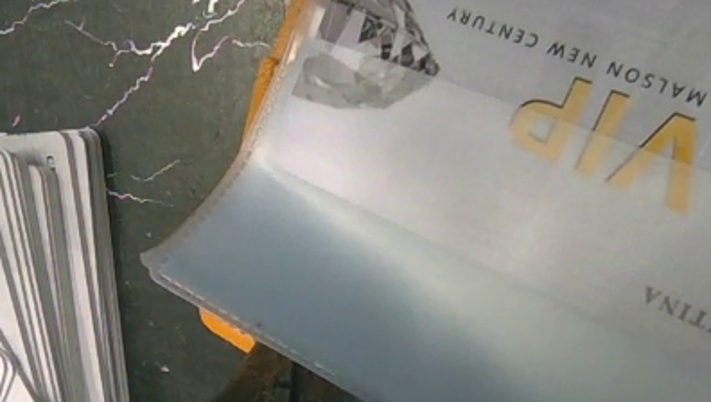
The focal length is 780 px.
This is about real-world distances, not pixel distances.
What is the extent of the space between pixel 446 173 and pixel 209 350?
74mm

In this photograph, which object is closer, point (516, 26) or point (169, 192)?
point (516, 26)

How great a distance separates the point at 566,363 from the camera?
11.1 cm

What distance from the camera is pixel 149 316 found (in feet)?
0.559

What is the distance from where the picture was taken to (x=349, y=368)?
0.386 ft

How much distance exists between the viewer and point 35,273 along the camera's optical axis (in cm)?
16.4

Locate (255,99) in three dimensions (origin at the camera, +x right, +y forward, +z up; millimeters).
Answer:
(-19, 145, 18)

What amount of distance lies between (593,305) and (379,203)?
3.5 cm

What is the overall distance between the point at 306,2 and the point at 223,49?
29 mm

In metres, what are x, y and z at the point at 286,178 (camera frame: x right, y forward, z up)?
(-0.012, 0.130, 0.004)

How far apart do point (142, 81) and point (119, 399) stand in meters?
0.072

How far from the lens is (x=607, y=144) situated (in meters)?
0.110

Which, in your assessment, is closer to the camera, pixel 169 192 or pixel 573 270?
pixel 573 270

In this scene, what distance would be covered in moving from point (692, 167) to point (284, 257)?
61 millimetres

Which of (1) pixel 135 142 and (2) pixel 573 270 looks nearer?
(2) pixel 573 270

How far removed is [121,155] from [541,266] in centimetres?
9.7

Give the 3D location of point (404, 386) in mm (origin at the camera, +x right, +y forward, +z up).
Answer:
(7, 115, -28)

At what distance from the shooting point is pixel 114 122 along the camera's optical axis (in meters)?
0.168

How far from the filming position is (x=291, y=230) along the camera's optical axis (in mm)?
127

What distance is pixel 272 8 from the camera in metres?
0.148

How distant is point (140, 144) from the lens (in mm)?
165
